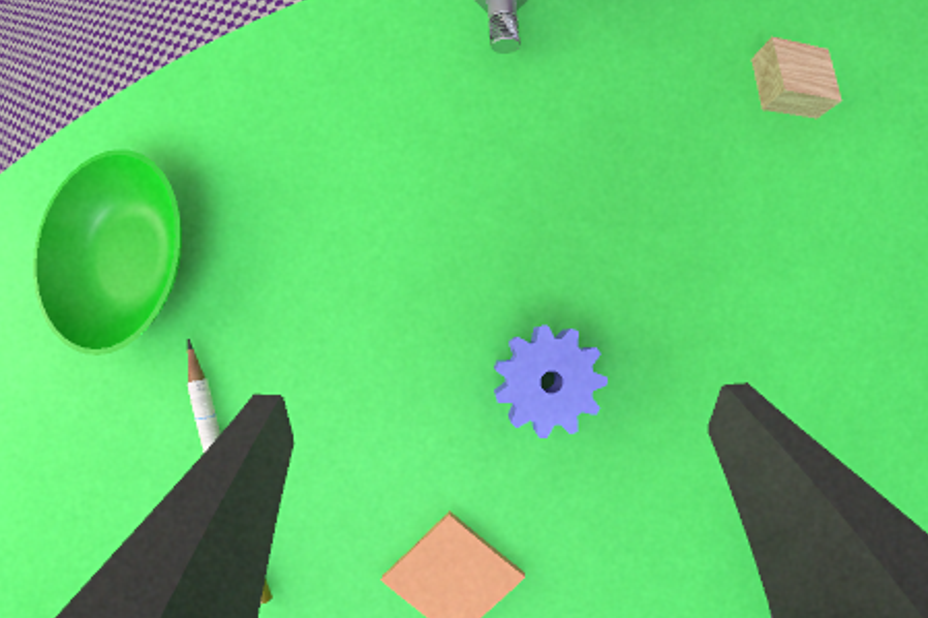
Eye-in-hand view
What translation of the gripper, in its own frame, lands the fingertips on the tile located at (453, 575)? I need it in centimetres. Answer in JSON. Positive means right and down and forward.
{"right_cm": -1.3, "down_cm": 15.3, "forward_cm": 5.4}

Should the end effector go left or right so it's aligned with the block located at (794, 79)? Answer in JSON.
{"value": "right"}

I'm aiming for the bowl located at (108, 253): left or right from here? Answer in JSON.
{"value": "left"}

